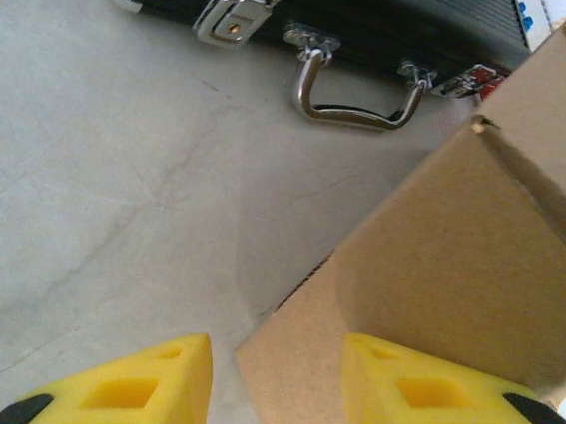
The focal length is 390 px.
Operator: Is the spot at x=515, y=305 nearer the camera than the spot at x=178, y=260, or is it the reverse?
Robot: spot at x=515, y=305
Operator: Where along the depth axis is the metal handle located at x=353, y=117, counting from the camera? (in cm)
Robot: 24.4
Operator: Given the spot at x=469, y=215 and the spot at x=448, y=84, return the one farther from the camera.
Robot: spot at x=448, y=84
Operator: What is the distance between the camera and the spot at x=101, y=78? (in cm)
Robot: 16.4
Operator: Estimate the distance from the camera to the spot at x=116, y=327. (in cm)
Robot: 14.8
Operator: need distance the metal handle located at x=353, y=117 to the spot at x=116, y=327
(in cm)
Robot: 17.7
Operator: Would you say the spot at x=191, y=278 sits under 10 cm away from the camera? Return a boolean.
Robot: false
